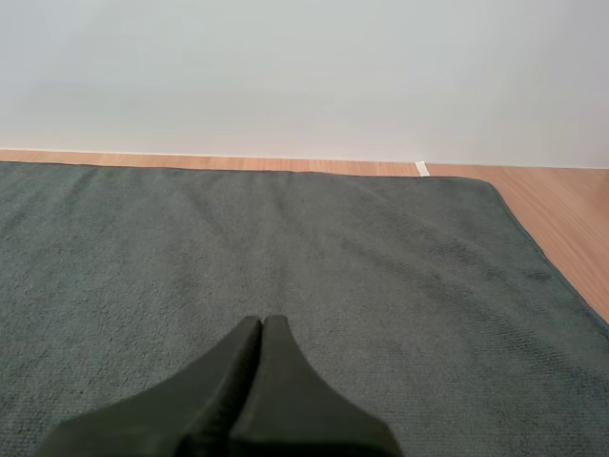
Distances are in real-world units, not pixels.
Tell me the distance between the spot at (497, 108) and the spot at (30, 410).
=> about 505 mm
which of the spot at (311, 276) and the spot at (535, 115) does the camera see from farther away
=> the spot at (535, 115)
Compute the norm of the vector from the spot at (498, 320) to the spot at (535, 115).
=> about 295 mm
